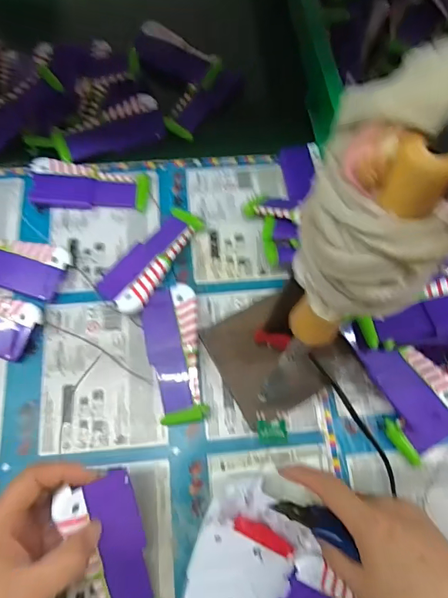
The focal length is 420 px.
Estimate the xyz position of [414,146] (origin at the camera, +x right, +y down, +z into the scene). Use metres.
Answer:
(0.054, -0.043, 0.118)

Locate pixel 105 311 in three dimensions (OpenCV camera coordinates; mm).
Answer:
(-112, 12, 396)

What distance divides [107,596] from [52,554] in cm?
6.4

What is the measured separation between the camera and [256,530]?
320 mm

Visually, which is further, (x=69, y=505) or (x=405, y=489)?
(x=405, y=489)

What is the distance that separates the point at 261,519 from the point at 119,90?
1.493 ft

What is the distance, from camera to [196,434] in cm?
36.3

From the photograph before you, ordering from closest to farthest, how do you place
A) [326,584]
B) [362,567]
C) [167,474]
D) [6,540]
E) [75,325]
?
[6,540] → [362,567] → [326,584] → [167,474] → [75,325]

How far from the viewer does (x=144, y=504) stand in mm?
342

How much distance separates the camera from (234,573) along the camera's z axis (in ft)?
1.031

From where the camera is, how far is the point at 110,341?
0.390 m

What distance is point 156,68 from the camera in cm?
51.8

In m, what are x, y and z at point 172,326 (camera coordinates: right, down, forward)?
(-0.047, 0.025, 0.377)

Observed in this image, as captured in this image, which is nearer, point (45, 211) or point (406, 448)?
point (406, 448)

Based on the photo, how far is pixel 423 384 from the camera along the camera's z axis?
1.163 ft

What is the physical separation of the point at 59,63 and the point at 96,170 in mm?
141

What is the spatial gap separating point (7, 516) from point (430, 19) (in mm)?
638

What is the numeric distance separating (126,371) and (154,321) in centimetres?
5.1

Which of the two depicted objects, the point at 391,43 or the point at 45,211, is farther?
the point at 391,43

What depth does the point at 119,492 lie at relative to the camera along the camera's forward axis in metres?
0.296

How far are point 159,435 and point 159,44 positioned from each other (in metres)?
0.457

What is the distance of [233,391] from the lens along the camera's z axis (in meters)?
0.370

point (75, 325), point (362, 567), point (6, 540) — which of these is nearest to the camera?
point (6, 540)
